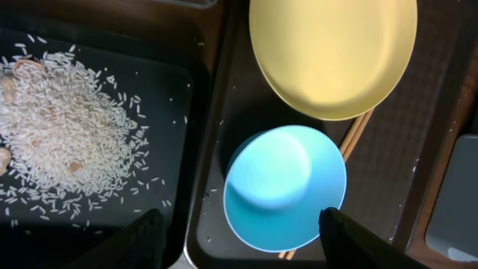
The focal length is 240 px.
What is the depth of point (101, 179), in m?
0.214
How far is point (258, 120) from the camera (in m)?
0.246
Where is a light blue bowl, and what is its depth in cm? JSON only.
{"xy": [286, 180], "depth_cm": 26.2}
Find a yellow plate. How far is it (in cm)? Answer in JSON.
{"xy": [332, 45], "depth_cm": 25.1}
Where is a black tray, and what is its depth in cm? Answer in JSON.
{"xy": [172, 77], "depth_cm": 21.6}
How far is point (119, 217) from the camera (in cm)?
22.6
